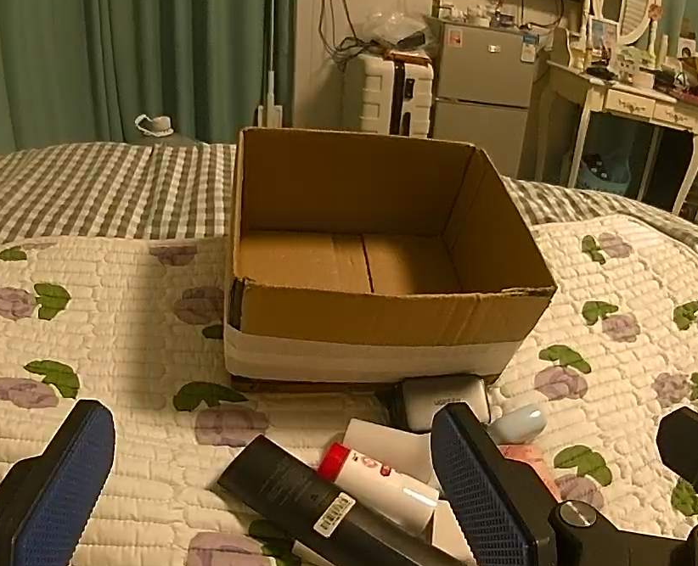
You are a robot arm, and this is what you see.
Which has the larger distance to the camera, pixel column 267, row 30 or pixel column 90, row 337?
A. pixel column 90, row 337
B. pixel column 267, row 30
B. pixel column 267, row 30
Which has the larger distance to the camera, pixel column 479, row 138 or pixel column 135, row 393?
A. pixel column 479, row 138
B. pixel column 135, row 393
A. pixel column 479, row 138
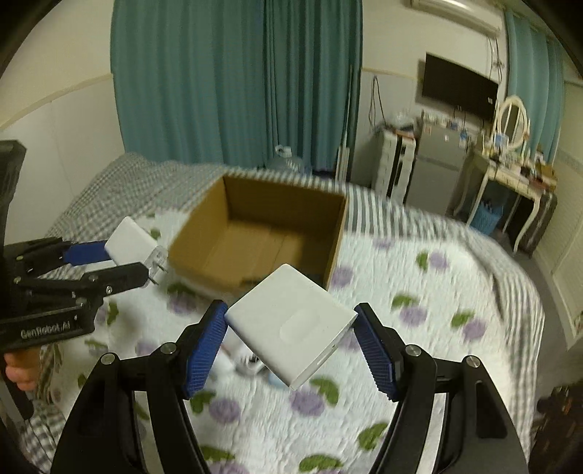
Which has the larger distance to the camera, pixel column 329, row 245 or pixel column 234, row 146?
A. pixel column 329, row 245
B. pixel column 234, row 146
B. pixel column 234, row 146
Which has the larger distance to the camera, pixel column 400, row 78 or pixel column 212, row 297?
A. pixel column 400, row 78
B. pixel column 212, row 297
A. pixel column 400, row 78
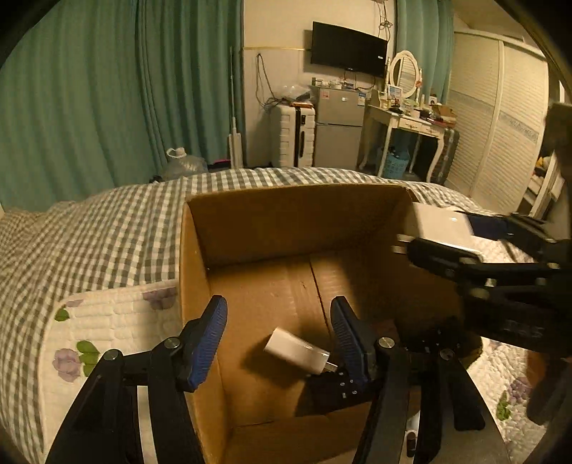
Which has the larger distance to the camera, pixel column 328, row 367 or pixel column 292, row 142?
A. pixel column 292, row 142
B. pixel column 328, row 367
A. pixel column 292, row 142
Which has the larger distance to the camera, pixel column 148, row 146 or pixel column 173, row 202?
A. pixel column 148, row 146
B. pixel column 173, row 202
A. pixel column 148, row 146
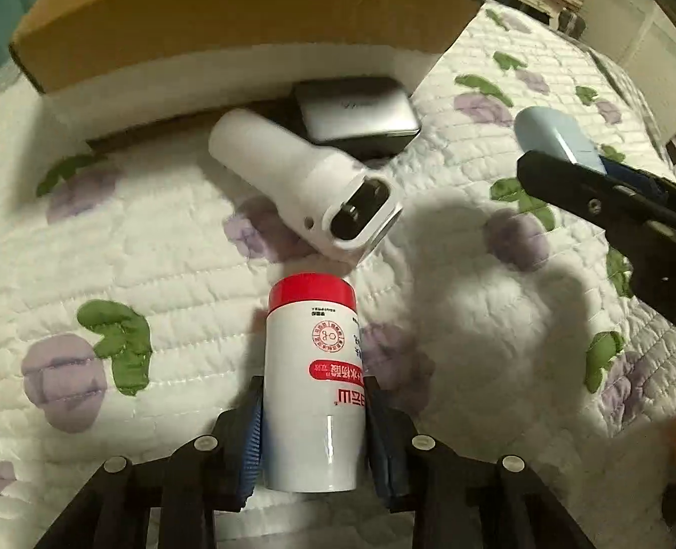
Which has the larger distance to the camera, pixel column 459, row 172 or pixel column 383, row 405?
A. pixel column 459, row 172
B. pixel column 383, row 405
A. pixel column 459, row 172
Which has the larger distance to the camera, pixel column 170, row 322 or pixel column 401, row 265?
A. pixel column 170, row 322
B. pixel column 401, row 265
B. pixel column 401, row 265
